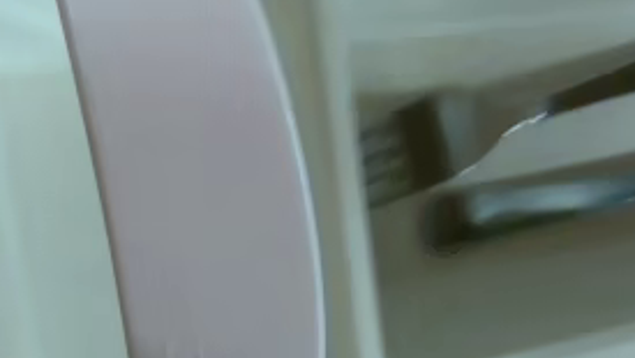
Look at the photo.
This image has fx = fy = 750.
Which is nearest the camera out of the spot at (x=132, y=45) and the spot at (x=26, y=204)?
The spot at (x=132, y=45)
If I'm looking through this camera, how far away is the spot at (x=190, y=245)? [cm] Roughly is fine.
Roughly 9 cm
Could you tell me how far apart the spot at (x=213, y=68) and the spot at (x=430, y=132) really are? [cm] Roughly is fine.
Roughly 15 cm
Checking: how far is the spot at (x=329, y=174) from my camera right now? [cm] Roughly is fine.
Roughly 18 cm
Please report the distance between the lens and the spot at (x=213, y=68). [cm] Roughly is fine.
Roughly 9 cm
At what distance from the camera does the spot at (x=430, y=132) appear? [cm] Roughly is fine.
Roughly 23 cm
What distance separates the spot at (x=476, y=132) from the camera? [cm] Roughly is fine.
Roughly 24 cm
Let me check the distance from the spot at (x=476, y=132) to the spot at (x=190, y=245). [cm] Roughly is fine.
Roughly 16 cm
